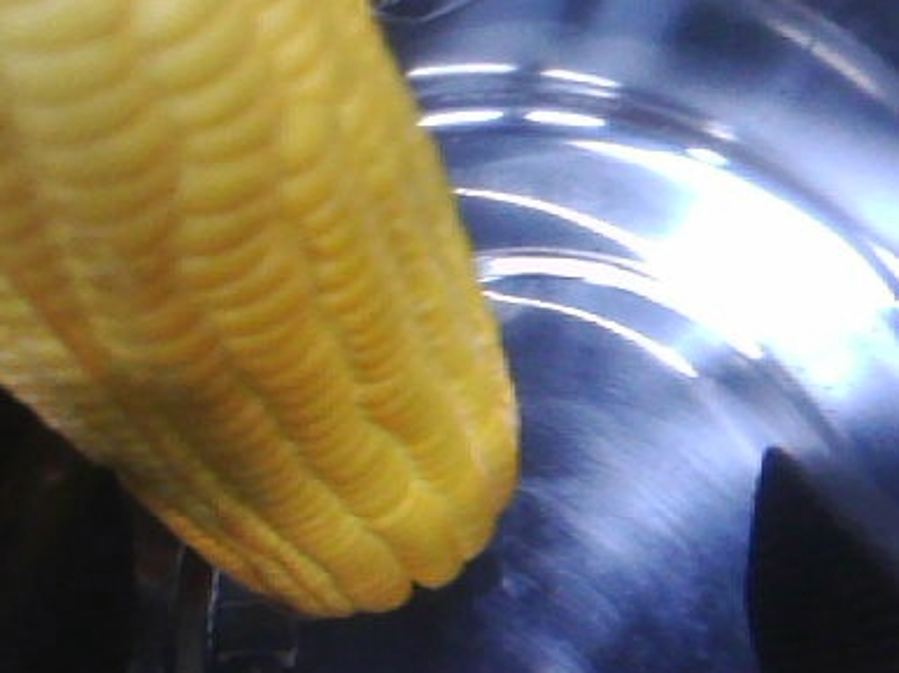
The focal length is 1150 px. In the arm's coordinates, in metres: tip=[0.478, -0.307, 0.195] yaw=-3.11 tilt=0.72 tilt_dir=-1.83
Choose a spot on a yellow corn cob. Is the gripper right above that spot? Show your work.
Yellow corn cob: pixel (50, 26)
Spot straight below the gripper: (420, 534)
Offset right in the picture ≈ -0.040 m
Offset up in the picture ≈ 0.025 m
Picture right, in the arm's axes = (cos(yaw), sin(yaw)) = (cos(-3.11), sin(-3.11)) = (-1.000, -0.032)
Picture up, in the arm's axes = (-sin(yaw), cos(yaw)) = (0.032, -1.000)
Move = offset right × picture right + offset up × picture up = -0.040 × (-1.000, -0.032) + 0.025 × (0.032, -1.000) = (0.041, -0.024) m
New position = tip + move = (0.478, -0.307) + (0.041, -0.024) = (0.519, -0.331) m
Length of the move = √(0.041² + (-0.024)²) = 0.048 m
Lined up (within 0.02 m)? 0.048 ≥ 0.02, so no
